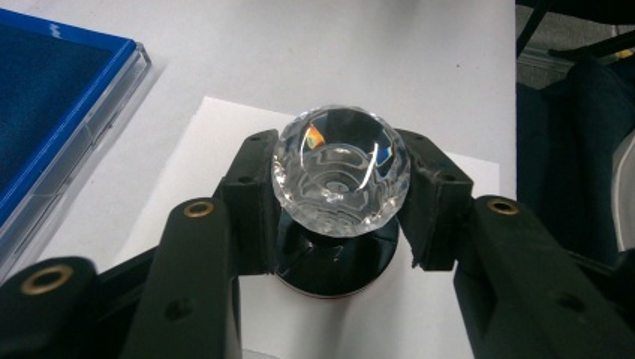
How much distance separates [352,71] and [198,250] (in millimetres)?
141

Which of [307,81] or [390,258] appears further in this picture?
[307,81]

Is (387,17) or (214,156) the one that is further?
(387,17)

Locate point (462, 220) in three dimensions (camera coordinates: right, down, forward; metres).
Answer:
(0.034, 0.010, 0.076)

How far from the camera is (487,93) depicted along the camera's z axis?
174 millimetres

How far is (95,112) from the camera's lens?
144 millimetres

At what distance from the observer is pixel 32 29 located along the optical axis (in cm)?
16.0

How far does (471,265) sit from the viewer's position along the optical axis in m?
0.071

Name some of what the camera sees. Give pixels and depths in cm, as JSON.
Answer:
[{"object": "faceted crystal knob", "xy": [340, 171], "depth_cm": 8.0}]

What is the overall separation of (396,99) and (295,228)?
0.316ft

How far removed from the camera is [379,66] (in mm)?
178

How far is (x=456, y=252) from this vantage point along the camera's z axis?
0.078 metres

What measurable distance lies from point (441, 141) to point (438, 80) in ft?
0.132

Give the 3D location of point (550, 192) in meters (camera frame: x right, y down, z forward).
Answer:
(0.151, 0.008, 0.209)

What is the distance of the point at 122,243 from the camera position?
5.10 inches

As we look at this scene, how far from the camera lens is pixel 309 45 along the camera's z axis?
0.603 feet

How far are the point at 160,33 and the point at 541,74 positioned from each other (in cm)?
126.0

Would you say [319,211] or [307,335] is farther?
[307,335]
